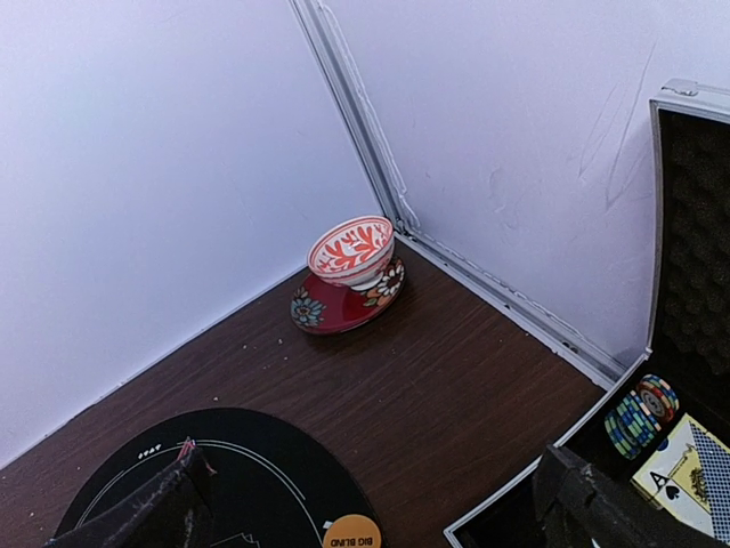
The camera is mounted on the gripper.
Measured from the camera, the spot at (576,481) is 73 millimetres away.
The distance from the camera to the spot at (472,273) comes out to 512 millimetres.
The estimated depth of the spot at (664,208) from the camera is 166 millimetres.
The camera is separated from the spot at (98,400) by 532 millimetres.
The straight-line distance between the spot at (576,481) and the spot at (472,273) is 450 millimetres.
The distance from the camera to the spot at (238,271) comes out to 590 millimetres.
Of the spot at (518,371) and the spot at (590,194), the camera is farther from the spot at (518,371).
